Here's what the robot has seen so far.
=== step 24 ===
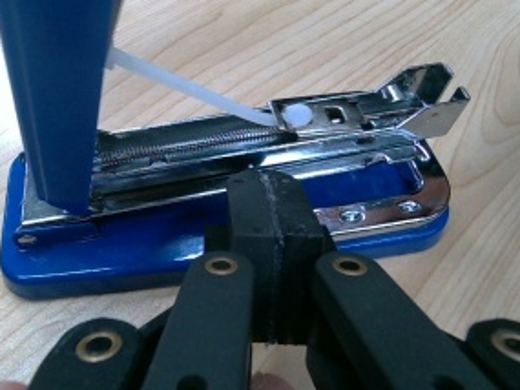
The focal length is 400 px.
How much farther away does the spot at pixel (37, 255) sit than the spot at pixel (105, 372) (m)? 0.050
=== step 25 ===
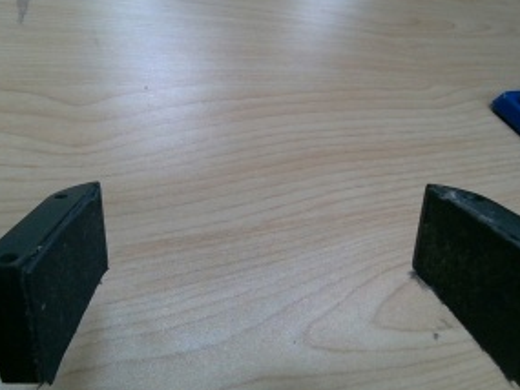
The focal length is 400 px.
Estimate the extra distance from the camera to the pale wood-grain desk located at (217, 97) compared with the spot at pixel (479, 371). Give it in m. 0.055
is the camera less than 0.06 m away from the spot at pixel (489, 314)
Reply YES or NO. NO.
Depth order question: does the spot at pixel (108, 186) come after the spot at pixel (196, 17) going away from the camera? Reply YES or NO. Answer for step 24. NO.
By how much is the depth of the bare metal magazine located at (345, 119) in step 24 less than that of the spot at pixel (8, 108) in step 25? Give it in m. 0.033
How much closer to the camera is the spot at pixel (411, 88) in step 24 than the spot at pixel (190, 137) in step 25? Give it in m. 0.050
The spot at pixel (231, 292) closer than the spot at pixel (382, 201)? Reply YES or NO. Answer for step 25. YES.
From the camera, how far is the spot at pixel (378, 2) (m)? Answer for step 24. 0.212
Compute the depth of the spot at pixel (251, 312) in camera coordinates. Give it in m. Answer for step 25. 0.125
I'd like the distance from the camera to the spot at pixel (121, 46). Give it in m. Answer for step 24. 0.171
